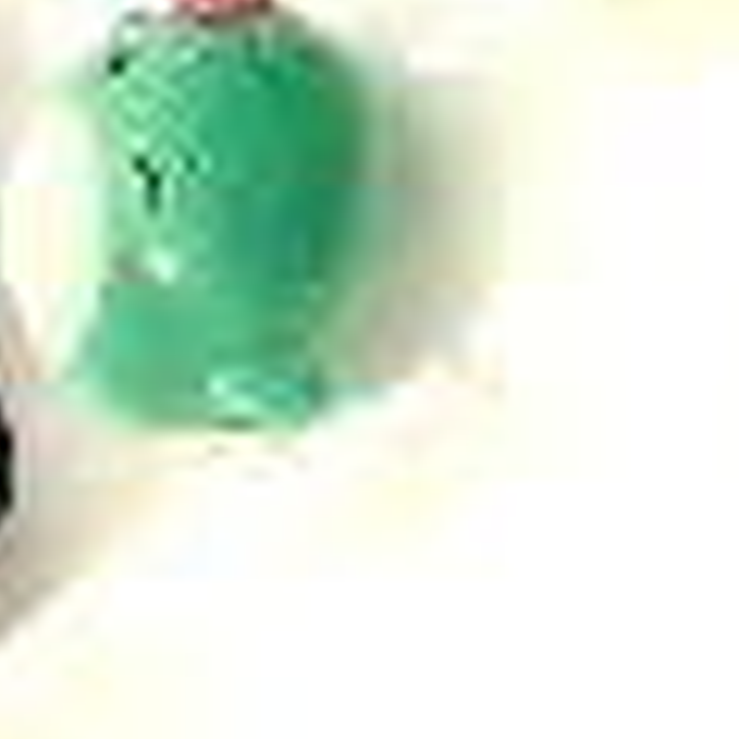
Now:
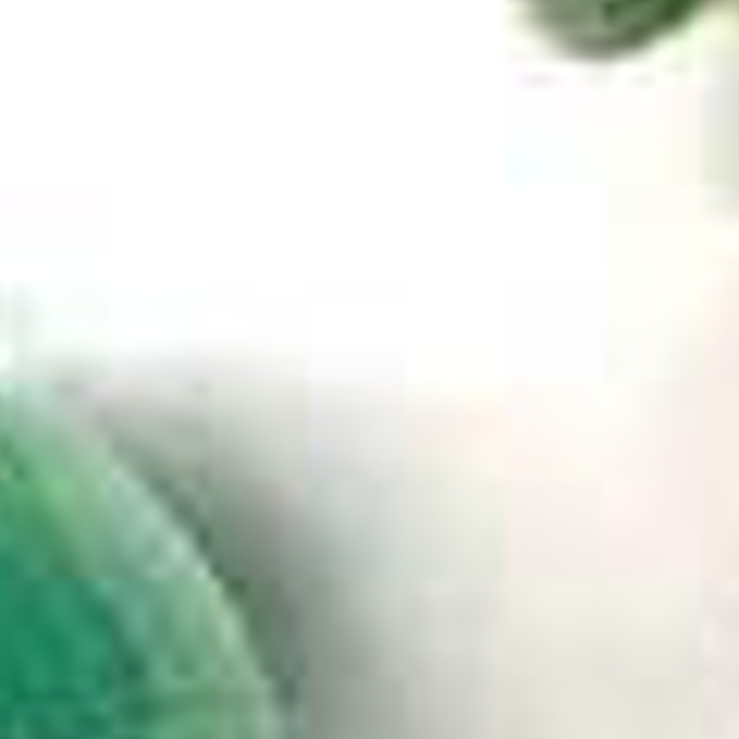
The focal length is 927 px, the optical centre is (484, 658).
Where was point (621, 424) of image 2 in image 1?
[514, 12]
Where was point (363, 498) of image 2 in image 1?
[416, 70]
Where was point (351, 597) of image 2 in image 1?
[414, 112]
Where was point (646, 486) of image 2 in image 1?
[526, 31]
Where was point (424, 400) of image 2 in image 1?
[438, 24]
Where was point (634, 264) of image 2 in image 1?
out of view
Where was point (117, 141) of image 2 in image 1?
out of view
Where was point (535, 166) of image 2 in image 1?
out of view
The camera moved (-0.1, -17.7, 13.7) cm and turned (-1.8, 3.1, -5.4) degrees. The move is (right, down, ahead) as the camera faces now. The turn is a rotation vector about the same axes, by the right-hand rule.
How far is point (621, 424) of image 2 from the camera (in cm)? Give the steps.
In image 1: (514, 12)
Lens distortion: too large to triangulate
Estimated depth ≈ 10.7 cm
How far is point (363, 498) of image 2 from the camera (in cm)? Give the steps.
In image 1: (416, 70)
Lens distortion: too large to triangulate
Estimated depth ≈ 12.2 cm
